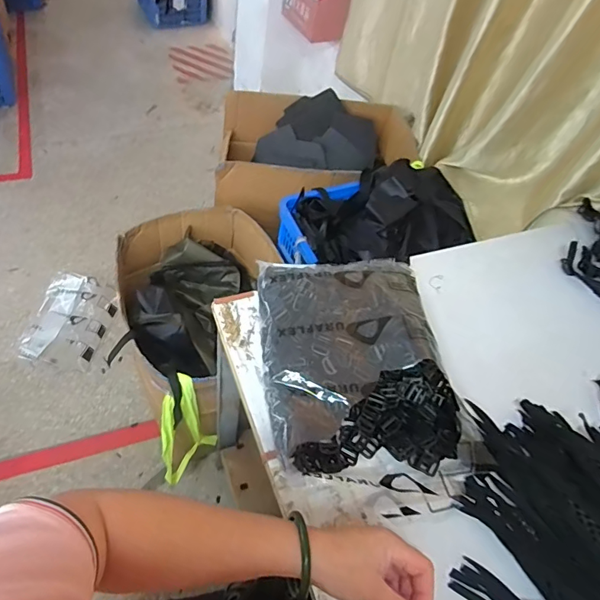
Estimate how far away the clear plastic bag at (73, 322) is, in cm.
149.1
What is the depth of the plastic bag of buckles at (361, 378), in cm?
62.6
